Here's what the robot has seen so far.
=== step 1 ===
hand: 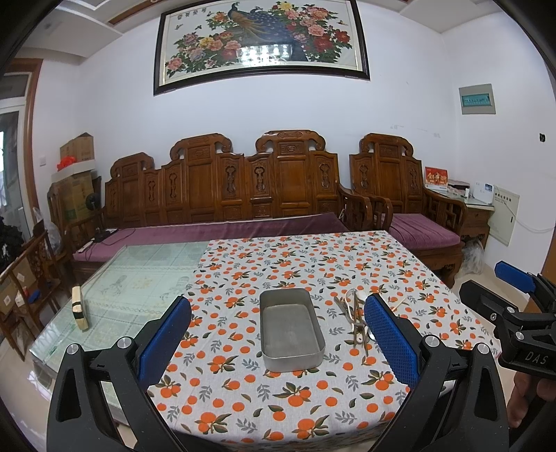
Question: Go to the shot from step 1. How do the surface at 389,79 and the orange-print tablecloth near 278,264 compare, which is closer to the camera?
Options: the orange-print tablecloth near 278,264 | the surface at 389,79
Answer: the orange-print tablecloth near 278,264

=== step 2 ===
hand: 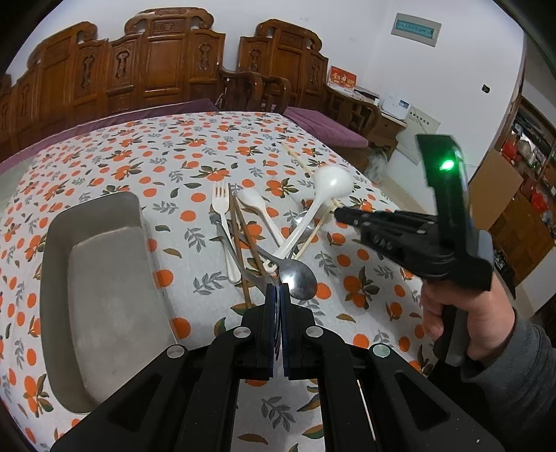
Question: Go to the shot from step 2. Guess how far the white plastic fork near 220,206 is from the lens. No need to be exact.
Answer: 0.3 m

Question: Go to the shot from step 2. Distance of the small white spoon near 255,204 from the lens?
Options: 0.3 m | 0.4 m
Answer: 0.3 m

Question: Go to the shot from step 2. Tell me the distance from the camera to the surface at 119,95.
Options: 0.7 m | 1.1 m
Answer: 0.7 m

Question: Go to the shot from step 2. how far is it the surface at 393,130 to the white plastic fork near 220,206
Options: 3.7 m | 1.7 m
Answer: 1.7 m

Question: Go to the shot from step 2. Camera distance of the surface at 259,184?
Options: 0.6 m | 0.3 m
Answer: 0.3 m

